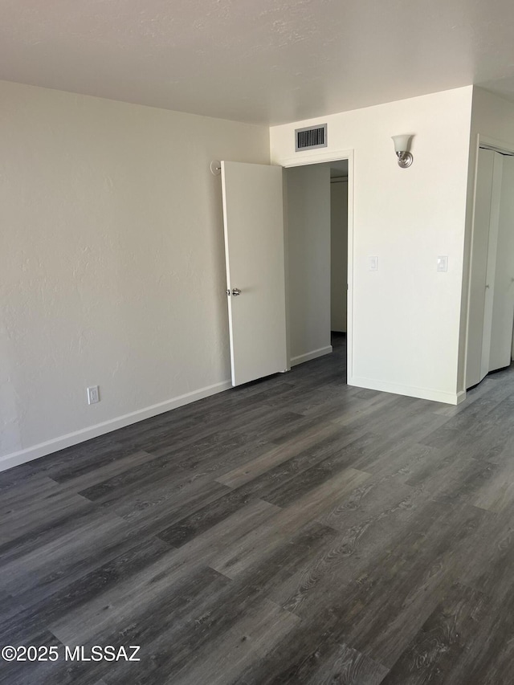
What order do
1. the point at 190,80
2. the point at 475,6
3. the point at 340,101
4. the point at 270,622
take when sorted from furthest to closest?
the point at 340,101 > the point at 190,80 > the point at 475,6 > the point at 270,622

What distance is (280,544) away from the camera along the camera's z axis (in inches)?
90.0

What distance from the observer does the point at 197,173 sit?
411cm

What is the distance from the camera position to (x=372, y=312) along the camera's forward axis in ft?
14.2

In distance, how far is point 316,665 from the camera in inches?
64.4

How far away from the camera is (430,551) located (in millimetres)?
2201

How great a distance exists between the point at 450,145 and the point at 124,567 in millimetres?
3521

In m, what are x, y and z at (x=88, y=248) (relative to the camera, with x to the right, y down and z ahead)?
(-1.18, -0.66, 3.44)

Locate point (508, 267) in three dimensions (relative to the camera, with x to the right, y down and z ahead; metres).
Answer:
(2.35, -0.71, 4.58)

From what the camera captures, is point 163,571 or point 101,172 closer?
point 163,571

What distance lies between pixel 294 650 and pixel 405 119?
3683 millimetres

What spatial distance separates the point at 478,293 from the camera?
4.10 metres

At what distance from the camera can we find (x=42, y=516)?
2.62 m

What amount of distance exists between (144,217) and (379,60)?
76.4 inches

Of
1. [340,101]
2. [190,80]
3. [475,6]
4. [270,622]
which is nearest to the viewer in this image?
[270,622]

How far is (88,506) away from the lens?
2.71 metres

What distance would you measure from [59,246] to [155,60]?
132cm

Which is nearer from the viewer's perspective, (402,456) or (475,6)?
(475,6)

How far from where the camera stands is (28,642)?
5.87 feet

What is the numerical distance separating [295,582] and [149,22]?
2.53 meters

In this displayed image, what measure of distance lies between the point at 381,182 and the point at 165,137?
5.85ft

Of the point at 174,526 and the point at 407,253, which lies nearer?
the point at 174,526

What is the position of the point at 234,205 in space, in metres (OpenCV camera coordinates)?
(-0.19, -1.20, 4.29)
